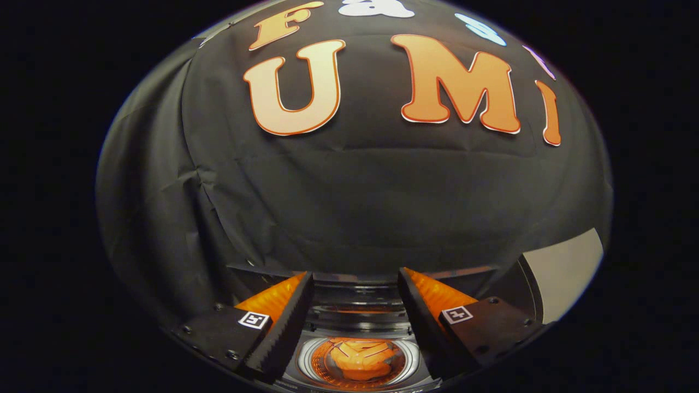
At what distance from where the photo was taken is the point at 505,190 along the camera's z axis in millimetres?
415

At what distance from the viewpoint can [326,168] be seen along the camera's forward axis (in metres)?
0.485

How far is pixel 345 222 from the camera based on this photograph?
1.911 feet

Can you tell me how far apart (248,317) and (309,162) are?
0.473 meters

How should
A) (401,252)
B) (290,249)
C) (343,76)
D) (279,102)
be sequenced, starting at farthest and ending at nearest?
(290,249), (401,252), (279,102), (343,76)

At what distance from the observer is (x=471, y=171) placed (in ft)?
1.348

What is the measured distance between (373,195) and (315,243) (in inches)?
13.10

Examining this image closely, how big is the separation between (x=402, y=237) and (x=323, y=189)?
0.316 meters

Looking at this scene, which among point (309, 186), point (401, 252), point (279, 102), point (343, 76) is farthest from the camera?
point (401, 252)

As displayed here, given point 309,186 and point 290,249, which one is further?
point 290,249

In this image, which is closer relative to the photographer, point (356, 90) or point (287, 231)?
point (356, 90)

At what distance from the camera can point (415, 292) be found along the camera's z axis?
10.5 cm

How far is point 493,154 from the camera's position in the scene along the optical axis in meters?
0.367

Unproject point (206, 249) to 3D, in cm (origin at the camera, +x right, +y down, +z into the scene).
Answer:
(-60.4, 21.6, 51.8)

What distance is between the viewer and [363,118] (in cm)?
38.6

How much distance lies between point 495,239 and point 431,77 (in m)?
0.663

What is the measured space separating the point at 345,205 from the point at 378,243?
0.651 ft

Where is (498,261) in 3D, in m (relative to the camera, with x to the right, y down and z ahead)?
(0.662, 0.304, 0.581)

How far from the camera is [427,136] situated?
384mm

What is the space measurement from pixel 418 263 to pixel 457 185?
39.1 cm

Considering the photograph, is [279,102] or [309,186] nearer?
[279,102]

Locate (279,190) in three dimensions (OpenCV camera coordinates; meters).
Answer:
(-0.252, -0.050, 0.565)

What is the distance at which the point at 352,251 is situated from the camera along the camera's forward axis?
25.82 inches
